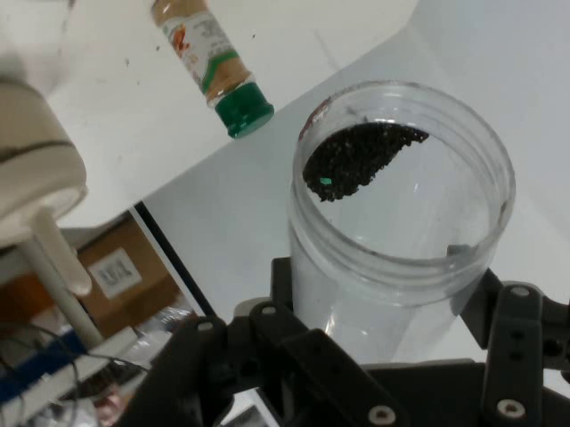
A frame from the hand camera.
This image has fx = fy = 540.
Relative to the camera, the jar seen at (x=200, y=44) sits at a depth of 0.35 m.
A gripper closing on the green cap needs an opening of about 0.03 m.
The camera is separated from the green cap by 0.35 m.
The estimated distance from the green cap seen at (x=244, y=110) to the jar seen at (x=200, y=44) is 0.05 m.
